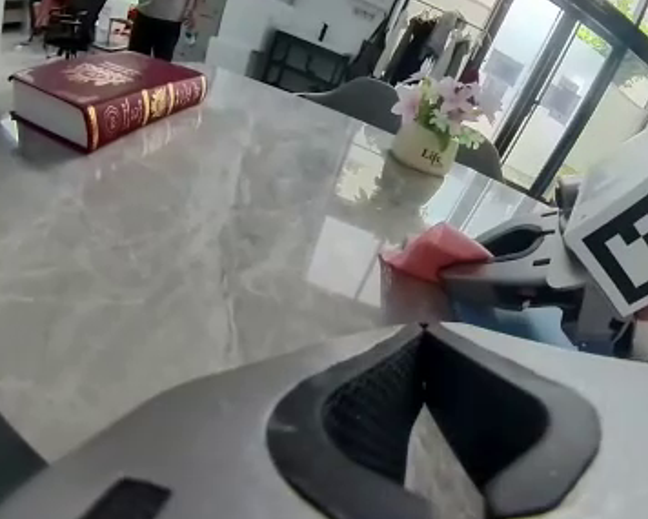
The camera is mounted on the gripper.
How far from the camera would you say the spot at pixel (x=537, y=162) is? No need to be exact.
about 2517 millimeters

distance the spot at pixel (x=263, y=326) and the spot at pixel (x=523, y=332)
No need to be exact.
about 211 millimeters

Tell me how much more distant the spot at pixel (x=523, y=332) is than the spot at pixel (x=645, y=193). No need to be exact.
about 142 millimeters

